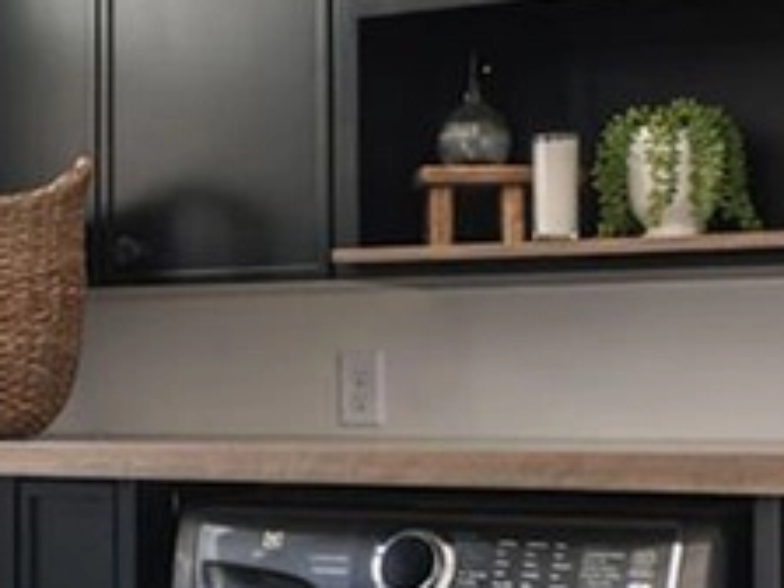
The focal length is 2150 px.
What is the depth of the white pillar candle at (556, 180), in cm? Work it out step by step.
Opposite edges: (556, 132), (556, 242)
True size ≈ 14.4 cm
Size in pixels = 242 - 132 = 110 px
Distance from the camera = focal length · true size / size in pixels = 2150 · 14.4 / 110 = 281.5 cm
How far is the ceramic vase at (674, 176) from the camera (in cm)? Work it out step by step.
Opposite edges: (664, 128), (664, 241)
True size ≈ 14.4 cm
Size in pixels = 241 - 128 = 113 px
Distance from the camera = focal length · true size / size in pixels = 2150 · 14.4 / 113 = 274.0 cm
